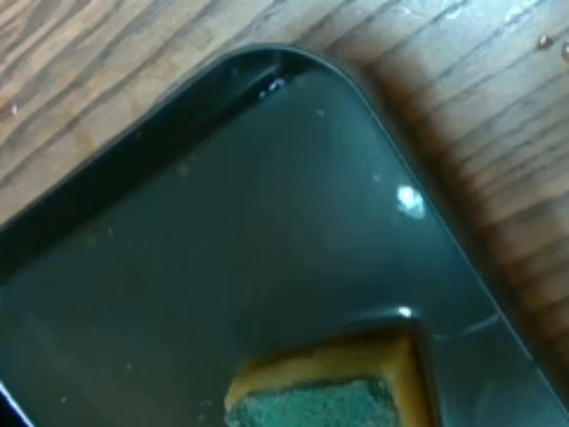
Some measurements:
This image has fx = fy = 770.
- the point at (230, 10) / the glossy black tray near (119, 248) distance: 3.3 inches
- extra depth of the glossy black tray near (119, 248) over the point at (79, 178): 1.5 inches
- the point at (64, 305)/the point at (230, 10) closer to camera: The point at (230, 10)
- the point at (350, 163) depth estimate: 8.3 inches
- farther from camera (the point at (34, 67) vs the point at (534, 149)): The point at (34, 67)
